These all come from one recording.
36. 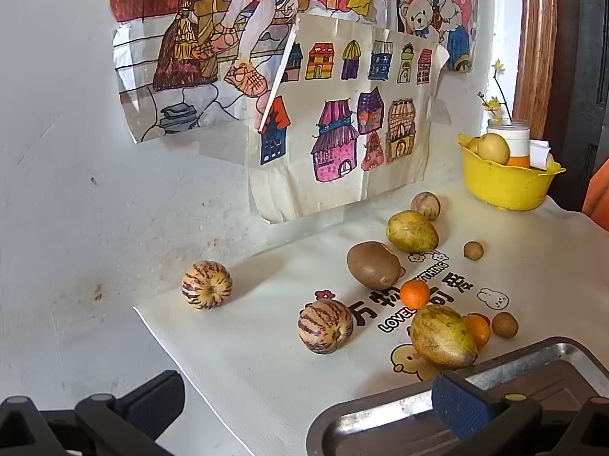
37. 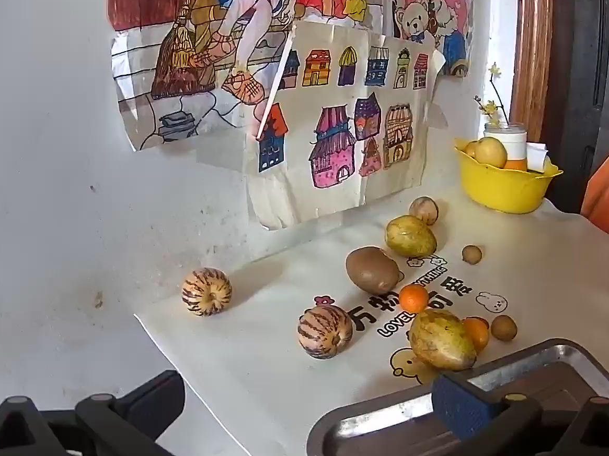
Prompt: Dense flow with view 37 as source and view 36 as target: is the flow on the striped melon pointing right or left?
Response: Right

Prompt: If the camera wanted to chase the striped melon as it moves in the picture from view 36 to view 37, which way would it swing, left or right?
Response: Left

